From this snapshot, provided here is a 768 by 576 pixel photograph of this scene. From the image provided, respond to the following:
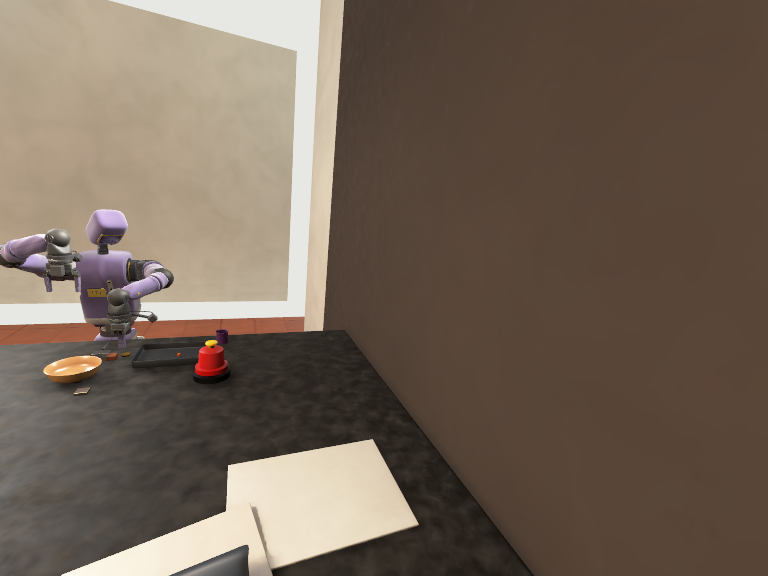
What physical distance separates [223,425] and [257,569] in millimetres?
435

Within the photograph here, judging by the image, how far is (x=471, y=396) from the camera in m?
0.79

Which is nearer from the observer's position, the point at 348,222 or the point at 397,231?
the point at 397,231

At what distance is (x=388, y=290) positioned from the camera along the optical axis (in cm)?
123.2

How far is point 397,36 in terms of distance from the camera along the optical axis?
3.840ft

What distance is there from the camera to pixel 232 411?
0.99 m

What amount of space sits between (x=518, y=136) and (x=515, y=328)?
1.222ft

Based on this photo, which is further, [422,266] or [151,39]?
[151,39]

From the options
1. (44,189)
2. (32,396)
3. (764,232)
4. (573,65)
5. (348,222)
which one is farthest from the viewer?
(44,189)

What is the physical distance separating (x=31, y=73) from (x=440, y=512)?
4.86m

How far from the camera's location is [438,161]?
0.93 meters

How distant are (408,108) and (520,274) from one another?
725mm

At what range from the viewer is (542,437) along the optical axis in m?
0.61

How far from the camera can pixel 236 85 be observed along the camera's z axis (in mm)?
3799

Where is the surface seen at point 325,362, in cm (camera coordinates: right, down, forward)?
(-23.3, 29.6, 135.8)

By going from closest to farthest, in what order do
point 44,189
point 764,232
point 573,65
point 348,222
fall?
point 764,232
point 573,65
point 348,222
point 44,189

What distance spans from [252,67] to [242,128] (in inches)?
25.94

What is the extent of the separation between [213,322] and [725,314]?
3.90m

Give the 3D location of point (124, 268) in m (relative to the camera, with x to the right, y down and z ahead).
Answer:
(-1.127, -0.085, 1.482)

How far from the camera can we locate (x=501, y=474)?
700 mm

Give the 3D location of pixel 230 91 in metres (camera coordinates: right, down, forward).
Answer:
(-1.705, -2.182, 3.792)

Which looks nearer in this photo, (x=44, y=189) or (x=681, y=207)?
(x=681, y=207)

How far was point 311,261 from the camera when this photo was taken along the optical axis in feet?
8.49
